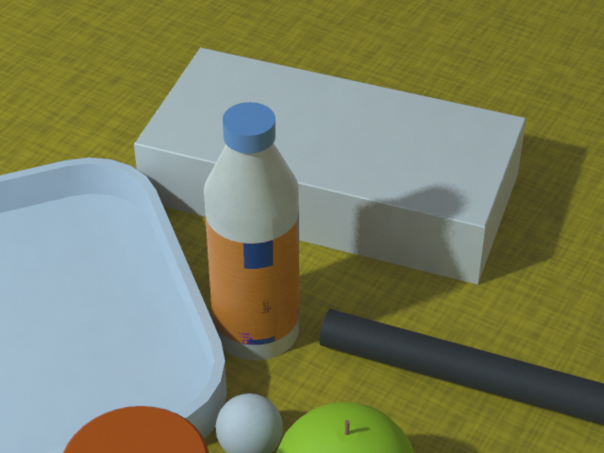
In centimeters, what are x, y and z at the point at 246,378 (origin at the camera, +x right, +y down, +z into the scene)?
(-3.5, 9.6, 85.9)

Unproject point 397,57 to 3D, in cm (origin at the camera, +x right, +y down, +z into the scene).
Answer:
(7.8, -13.8, 110.3)

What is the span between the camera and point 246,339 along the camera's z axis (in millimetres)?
857

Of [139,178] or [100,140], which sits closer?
[139,178]

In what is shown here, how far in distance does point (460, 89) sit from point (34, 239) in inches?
14.02

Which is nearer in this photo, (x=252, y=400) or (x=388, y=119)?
(x=252, y=400)

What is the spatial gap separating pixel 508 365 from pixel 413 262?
0.395 feet

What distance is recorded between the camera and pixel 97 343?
87.6cm

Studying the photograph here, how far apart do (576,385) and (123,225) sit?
33.6 cm

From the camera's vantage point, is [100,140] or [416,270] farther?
[100,140]

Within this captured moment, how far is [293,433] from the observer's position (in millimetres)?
749

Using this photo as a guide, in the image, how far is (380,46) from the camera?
3.653 feet

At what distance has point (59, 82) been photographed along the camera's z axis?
1.079m

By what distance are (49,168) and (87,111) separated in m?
0.108

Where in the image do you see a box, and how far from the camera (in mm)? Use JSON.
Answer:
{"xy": [348, 159], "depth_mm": 928}

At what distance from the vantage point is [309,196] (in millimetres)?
917

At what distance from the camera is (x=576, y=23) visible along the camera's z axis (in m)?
1.137

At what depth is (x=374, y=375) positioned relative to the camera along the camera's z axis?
861 millimetres
